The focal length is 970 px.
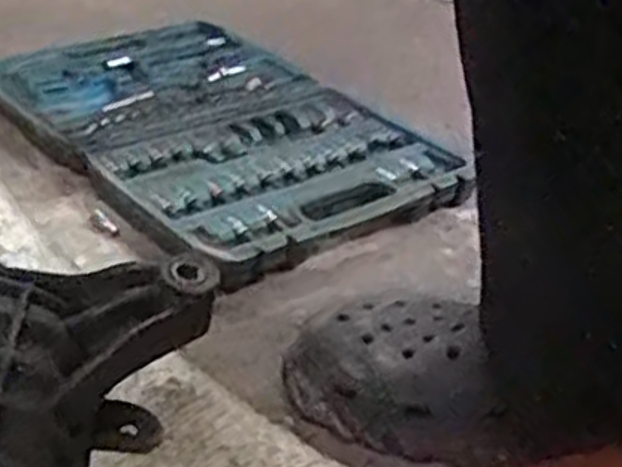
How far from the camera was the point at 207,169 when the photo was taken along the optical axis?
2.524ft

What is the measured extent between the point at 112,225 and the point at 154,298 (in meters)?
0.36

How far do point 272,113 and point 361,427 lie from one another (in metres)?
0.41

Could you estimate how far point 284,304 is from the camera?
0.67 meters

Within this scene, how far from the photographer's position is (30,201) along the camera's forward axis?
0.75 meters

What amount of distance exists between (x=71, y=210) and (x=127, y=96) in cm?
17.7

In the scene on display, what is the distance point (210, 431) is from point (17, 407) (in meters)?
0.20

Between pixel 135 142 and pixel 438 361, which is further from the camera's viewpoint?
pixel 135 142

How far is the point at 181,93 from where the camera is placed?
89.2 centimetres

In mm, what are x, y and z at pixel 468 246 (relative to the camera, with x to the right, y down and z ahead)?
(121, 10, 766)

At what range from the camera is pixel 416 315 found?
588 mm

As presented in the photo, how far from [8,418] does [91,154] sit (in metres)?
0.48

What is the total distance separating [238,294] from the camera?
670 millimetres

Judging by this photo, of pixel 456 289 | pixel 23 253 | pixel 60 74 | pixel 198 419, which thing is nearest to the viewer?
pixel 198 419

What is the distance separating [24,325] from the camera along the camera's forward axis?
1.128ft

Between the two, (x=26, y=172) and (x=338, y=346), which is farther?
(x=26, y=172)

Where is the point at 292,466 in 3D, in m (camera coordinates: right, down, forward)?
(-0.010, 0.117, 0.491)

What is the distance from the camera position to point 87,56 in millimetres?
922

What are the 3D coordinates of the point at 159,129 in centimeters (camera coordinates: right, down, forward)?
(-12.9, -8.8, 81.7)

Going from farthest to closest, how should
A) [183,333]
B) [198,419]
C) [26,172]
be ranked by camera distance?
[26,172], [198,419], [183,333]

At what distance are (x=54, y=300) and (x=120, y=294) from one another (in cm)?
2.5

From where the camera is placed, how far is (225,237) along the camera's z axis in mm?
687

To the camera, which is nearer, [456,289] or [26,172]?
[456,289]
